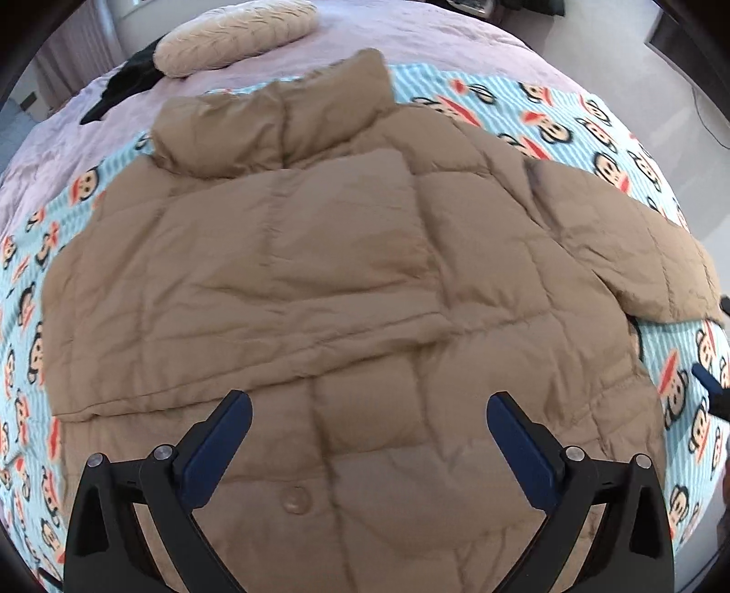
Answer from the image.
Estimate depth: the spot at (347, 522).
The spot at (347, 522) sits about 4.5 inches away.
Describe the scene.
A tan quilted puffer jacket is spread out with one part folded over, on top of a light-blue striped fabric with a cartoon print. Pale lavender bedding, a cream textured rounded object and something black lie behind it. Two open dark gripper fingers with bluish pads reach in from the bottom of the view.
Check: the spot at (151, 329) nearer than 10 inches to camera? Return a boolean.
True
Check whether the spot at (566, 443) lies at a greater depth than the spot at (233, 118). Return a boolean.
False
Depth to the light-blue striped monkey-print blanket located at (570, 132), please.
Depth: 10.2 inches.
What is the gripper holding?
Nothing; its jaws are open
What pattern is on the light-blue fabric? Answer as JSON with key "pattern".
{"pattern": "stripes with cartoon monkey faces"}
